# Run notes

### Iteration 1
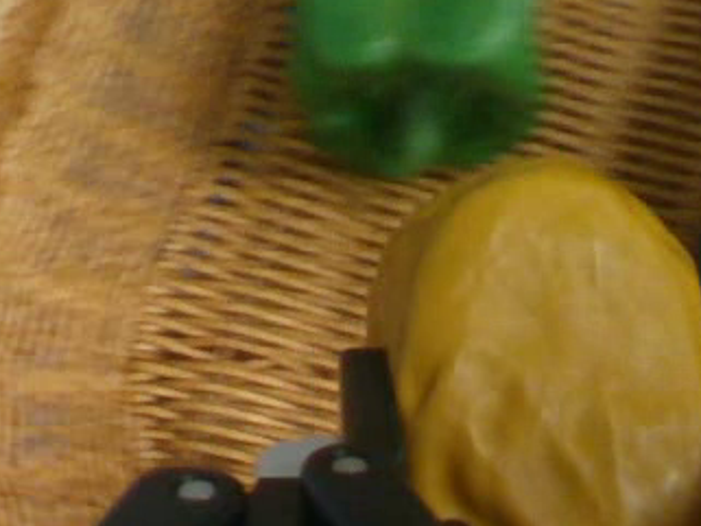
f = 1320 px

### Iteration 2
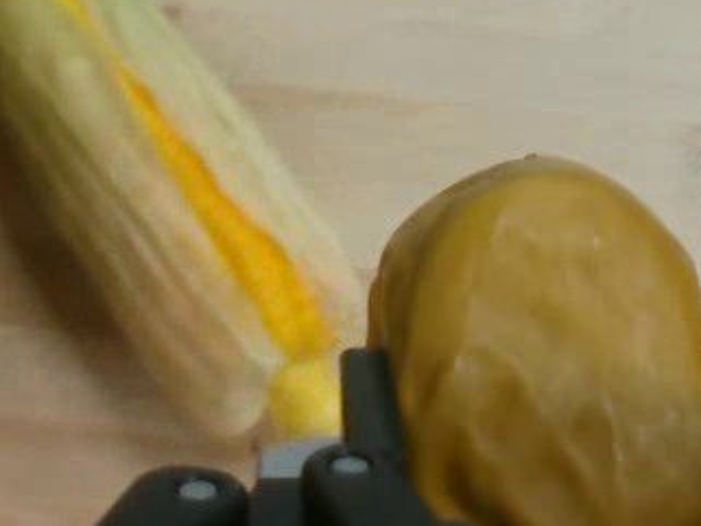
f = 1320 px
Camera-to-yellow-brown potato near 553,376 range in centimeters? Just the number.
15.6
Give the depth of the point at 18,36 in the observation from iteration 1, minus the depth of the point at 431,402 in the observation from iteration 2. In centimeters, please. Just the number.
16.1
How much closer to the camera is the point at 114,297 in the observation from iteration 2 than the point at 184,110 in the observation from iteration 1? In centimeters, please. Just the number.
5.8
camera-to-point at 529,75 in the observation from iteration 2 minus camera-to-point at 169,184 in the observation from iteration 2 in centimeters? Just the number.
6.0
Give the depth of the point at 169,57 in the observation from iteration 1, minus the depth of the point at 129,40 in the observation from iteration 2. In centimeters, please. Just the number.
5.3
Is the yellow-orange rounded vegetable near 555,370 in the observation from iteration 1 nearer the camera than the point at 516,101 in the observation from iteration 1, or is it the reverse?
yellow-orange rounded vegetable near 555,370 in the observation from iteration 1
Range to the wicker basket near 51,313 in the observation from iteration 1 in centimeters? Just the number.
34.5
